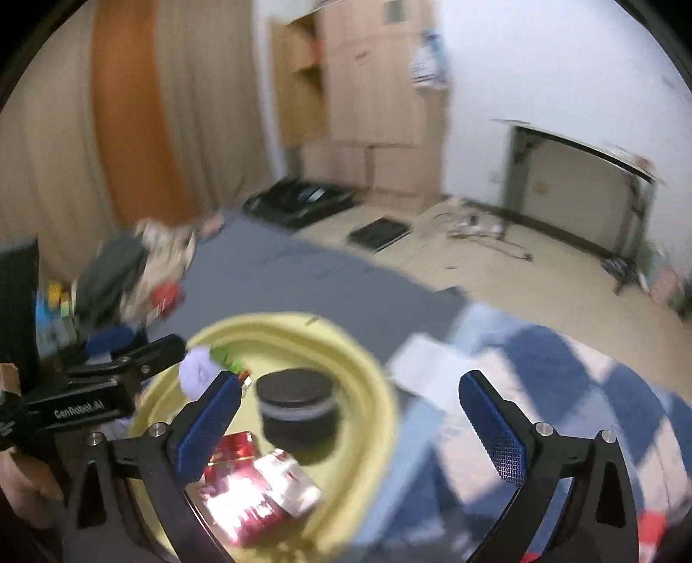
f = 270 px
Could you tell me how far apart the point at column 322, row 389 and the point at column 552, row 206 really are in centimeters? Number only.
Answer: 192
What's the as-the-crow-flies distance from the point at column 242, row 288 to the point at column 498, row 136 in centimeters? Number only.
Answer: 183
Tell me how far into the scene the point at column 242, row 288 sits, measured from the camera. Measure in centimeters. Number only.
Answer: 44
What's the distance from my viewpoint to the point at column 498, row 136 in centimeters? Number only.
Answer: 135
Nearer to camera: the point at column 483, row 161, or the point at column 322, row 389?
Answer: point at column 322, row 389
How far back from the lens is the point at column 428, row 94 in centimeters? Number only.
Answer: 127
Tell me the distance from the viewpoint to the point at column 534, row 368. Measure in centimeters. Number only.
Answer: 25
